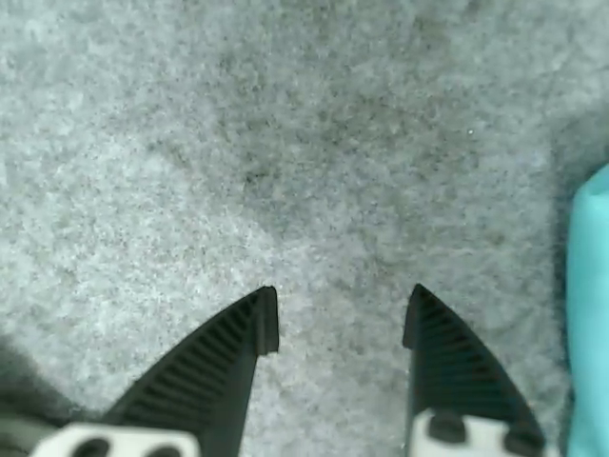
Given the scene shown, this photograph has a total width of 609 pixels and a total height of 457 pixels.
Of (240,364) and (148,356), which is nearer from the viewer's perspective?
(240,364)

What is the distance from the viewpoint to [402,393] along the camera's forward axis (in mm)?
178

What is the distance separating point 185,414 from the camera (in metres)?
0.083

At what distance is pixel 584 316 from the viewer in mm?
149

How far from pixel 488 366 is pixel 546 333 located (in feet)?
0.318

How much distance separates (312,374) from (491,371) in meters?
0.093

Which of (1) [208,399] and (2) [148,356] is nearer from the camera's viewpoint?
(1) [208,399]

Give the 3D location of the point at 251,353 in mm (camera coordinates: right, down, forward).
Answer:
(-11, 33, 113)

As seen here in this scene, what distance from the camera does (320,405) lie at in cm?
17.9

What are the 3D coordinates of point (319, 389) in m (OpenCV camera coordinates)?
(0.010, 0.067, 0.176)

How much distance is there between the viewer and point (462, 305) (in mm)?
164

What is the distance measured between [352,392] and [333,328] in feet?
0.106

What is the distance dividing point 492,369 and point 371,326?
75 millimetres

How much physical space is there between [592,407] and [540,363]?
0.077ft

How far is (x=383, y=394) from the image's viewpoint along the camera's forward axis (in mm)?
178

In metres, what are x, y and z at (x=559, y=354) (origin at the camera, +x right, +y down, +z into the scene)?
(0.107, 0.052, 0.175)

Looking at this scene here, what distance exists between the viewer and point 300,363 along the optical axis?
0.171m

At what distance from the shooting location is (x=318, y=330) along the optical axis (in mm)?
166

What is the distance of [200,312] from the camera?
0.159 metres

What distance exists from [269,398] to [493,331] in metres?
0.093

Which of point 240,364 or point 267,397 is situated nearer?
point 240,364
